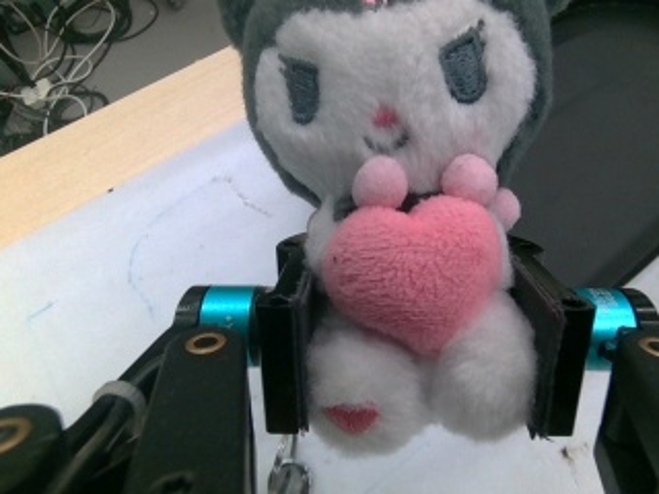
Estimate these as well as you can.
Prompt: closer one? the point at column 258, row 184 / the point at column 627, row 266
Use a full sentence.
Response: Comparing the point at column 258, row 184 with the point at column 627, row 266, the nearer to the camera is the point at column 627, row 266.

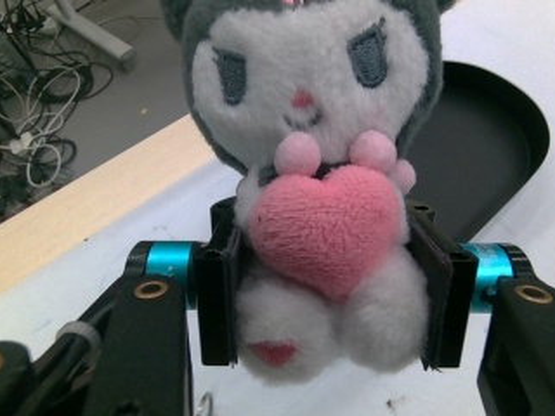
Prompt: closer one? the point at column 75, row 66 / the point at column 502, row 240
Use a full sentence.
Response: Comparing the point at column 75, row 66 with the point at column 502, row 240, the nearer to the camera is the point at column 502, row 240.

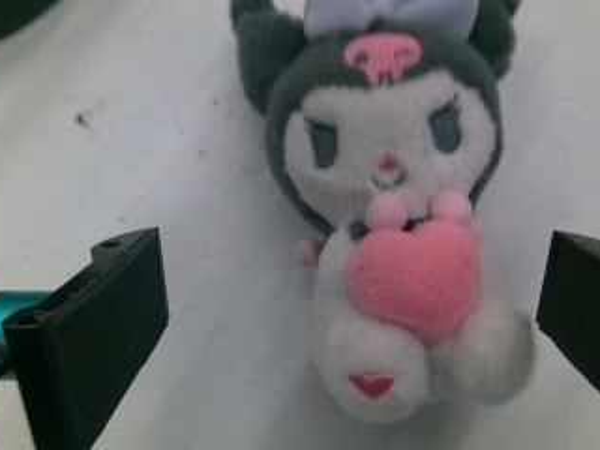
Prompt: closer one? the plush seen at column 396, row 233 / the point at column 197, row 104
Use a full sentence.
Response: Comparing the plush seen at column 396, row 233 with the point at column 197, row 104, the nearer to the camera is the plush seen at column 396, row 233.

